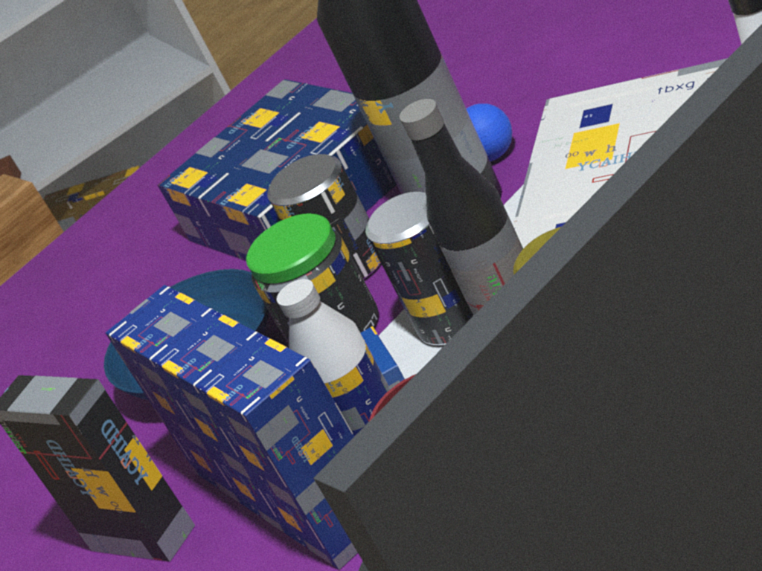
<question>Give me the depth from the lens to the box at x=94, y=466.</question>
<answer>Approx. 4.3 feet.</answer>
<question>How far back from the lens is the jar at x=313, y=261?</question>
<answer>Approx. 4.8 feet.</answer>
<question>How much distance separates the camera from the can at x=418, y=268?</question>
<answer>Approx. 4.6 feet.</answer>
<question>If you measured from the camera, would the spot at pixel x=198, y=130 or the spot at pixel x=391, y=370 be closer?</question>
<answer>The spot at pixel x=391, y=370.</answer>
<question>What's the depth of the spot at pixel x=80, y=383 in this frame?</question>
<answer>Approx. 4.3 feet.</answer>
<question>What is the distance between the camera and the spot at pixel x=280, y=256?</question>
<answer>Approx. 4.8 feet.</answer>
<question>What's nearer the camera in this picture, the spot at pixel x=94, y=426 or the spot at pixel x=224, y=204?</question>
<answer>The spot at pixel x=94, y=426.</answer>
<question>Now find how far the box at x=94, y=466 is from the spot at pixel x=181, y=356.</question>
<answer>Approx. 0.4 feet.</answer>
